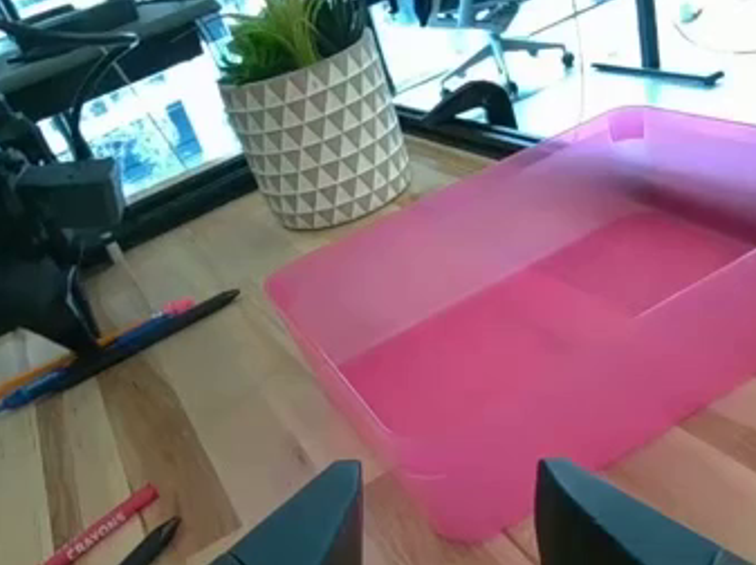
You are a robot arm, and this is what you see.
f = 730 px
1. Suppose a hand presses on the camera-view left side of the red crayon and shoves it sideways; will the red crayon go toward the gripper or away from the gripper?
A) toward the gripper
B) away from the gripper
A
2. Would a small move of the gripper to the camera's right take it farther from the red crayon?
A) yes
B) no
A
